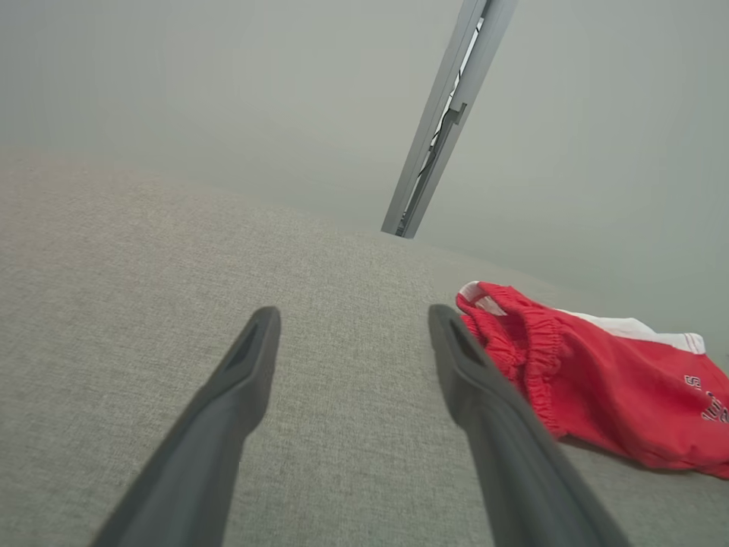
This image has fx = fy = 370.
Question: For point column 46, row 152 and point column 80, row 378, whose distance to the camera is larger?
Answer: Point column 46, row 152.

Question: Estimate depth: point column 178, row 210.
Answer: 34.0 centimeters.

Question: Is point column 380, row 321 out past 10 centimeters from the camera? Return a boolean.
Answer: True

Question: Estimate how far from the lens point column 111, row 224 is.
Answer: 28.6 centimeters.

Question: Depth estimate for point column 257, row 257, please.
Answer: 30.3 centimeters.

